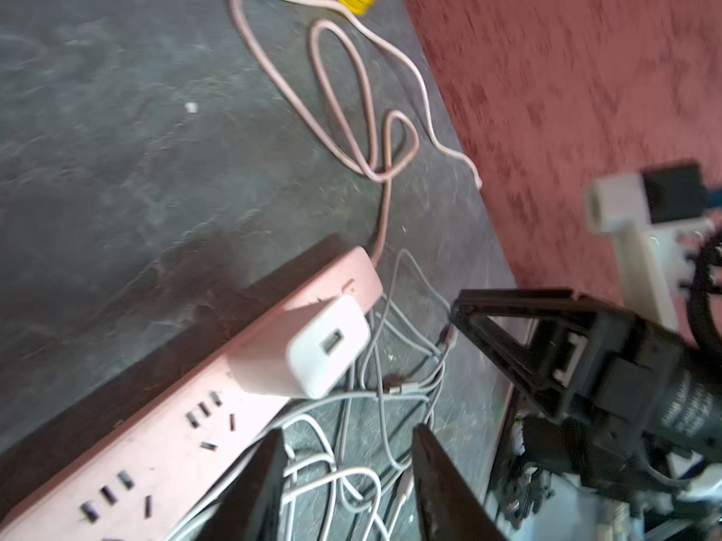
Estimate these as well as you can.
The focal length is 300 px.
- Sideways distance, fingertips to the pink power strip at <123, 492>?
A) right by 3.5 inches B) left by 3.5 inches
- B)
- Estimate the gripper-frame move that brings the fingertips to the white charger block at <292, 361>.
A) left by 0.8 inches, then up by 0.2 inches, then forward by 1.1 inches B) right by 0.8 inches, then up by 0.2 inches, then forward by 1.1 inches
- A)
- How far ahead of the fingertips is the pink power strip at <123, 492>, measured along the gripper's pointing direction? [inches]
- 0.3 inches
